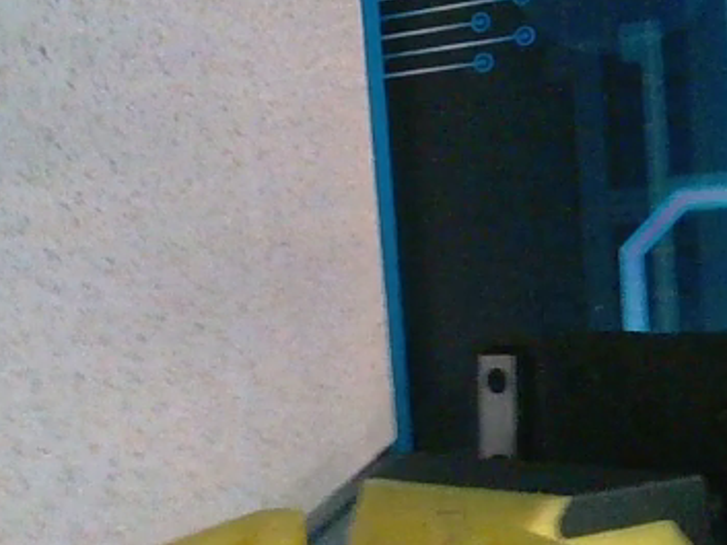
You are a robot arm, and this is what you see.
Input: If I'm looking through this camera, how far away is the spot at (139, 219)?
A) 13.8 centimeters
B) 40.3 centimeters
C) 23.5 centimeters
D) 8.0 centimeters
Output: B
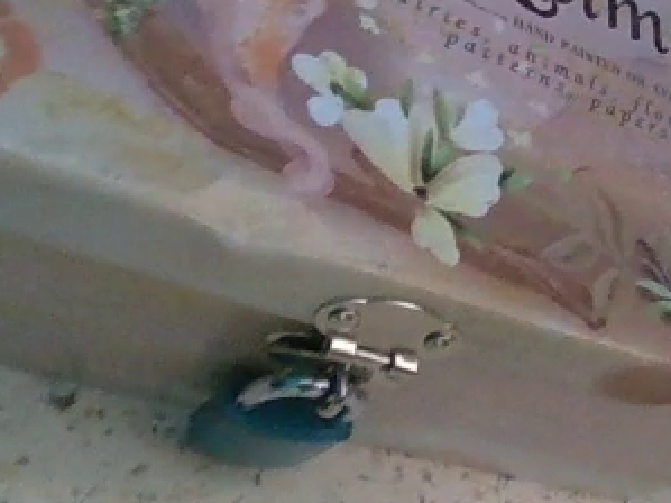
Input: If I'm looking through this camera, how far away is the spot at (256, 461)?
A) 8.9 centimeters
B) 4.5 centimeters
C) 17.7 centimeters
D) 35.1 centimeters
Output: C
